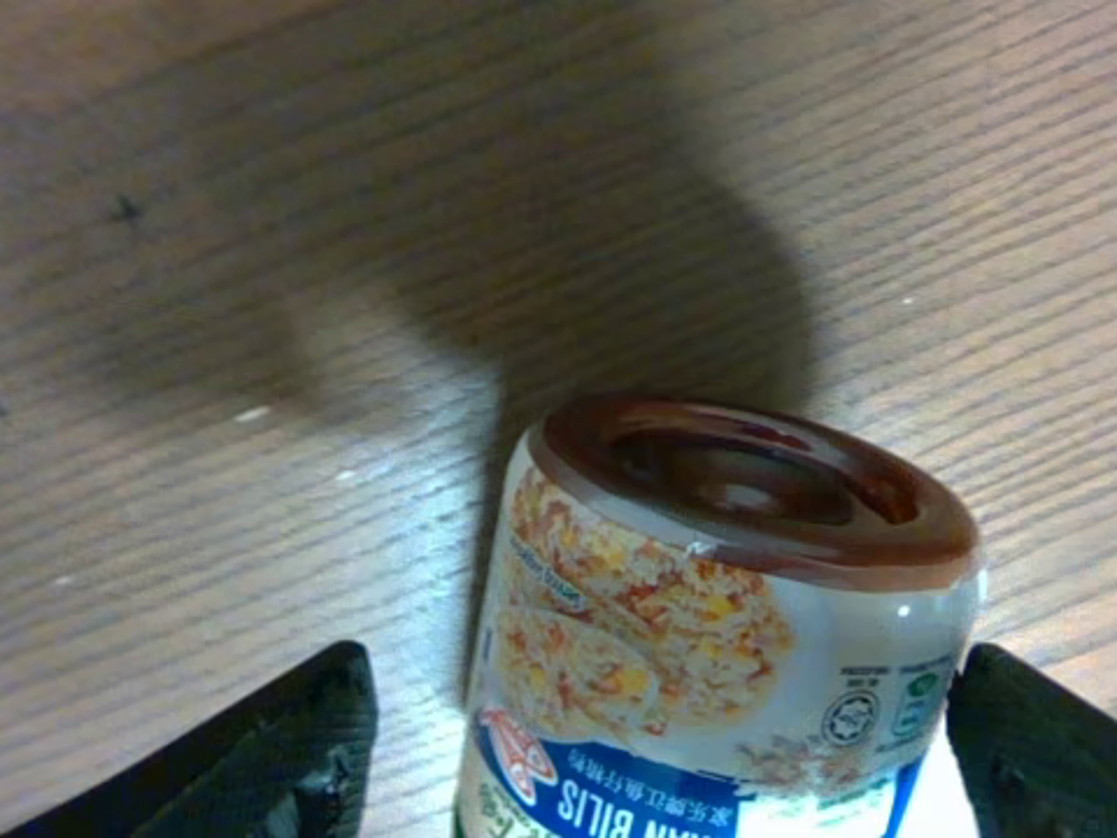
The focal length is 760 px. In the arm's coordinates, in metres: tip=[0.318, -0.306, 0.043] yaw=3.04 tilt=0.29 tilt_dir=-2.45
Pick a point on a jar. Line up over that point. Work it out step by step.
Jar: pixel (731, 604)
Where the gripper would land: (650, 687)
Offset right in the picture ≈ 0.005 m
Offset up in the picture ≈ 0.019 m
Picture right, in the arm's axes = (cos(yaw), sin(yaw)) = (cos(3.04), sin(3.04)) = (-0.995, 0.101)
Picture up, in the arm's axes = (-sin(yaw), cos(yaw)) = (-0.101, -0.995)
Move = offset right * picture right + offset up * picture up = 0.005 * (-0.995, 0.101) + 0.019 * (-0.101, -0.995) = (-0.007, -0.018) m
Goal = tip + move = (0.318, -0.306) + (-0.007, -0.018) = (0.311, -0.324) m
Distance to move = sqrt((-0.007)^2 + (-0.018)^2) = 0.019 m
Lined up already (within 0.02 m)? 0.019 < 0.02, so yes
